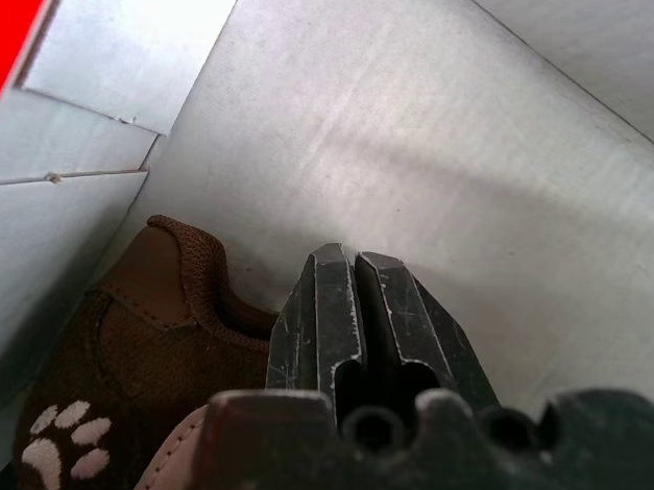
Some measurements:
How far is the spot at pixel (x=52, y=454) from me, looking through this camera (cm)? approximately 8.9 cm
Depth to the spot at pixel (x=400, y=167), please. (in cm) approximately 10.8 cm
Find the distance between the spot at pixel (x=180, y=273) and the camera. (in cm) approximately 10.4 cm
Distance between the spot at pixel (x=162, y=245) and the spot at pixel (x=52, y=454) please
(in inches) approximately 2.1 in
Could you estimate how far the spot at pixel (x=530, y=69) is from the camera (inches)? approximately 4.0 in
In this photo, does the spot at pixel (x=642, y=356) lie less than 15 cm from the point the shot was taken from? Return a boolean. true
